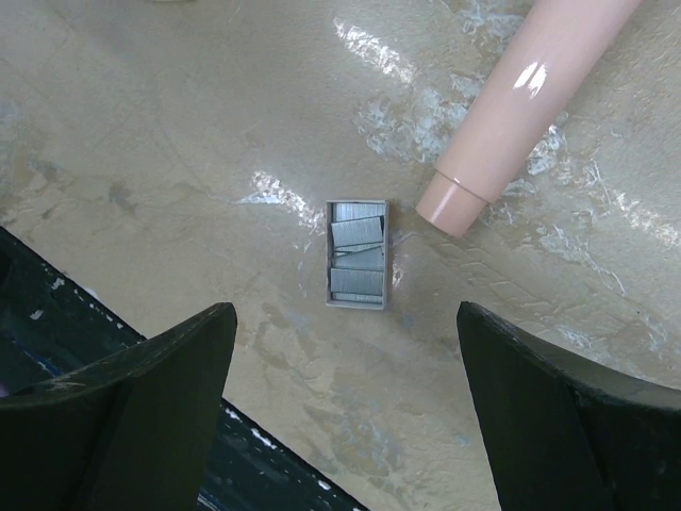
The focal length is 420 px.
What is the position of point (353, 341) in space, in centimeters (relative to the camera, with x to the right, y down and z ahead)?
(0.3, 4.3, 22.7)

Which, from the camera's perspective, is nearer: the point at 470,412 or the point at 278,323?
the point at 470,412

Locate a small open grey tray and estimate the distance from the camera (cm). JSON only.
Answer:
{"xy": [354, 305], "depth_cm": 20.9}

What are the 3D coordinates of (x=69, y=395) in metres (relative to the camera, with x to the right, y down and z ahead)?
(-0.045, 0.022, 0.067)

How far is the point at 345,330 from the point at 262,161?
0.101 meters

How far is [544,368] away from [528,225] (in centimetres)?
12.4

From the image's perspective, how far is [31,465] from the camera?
57mm

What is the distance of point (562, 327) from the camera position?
0.198m

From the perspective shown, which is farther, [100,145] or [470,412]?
[100,145]

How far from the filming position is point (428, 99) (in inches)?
7.76

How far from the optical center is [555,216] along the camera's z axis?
0.627 feet

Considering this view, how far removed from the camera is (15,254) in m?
0.278

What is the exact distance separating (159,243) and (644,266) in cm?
25.4

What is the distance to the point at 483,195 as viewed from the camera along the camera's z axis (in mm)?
172

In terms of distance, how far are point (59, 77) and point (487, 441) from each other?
29.8cm

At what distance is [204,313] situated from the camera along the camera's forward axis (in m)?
0.130

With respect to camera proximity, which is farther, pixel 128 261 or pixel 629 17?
pixel 128 261

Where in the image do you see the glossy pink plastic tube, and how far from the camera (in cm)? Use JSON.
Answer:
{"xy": [521, 106], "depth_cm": 16.2}

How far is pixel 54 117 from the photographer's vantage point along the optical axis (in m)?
0.254
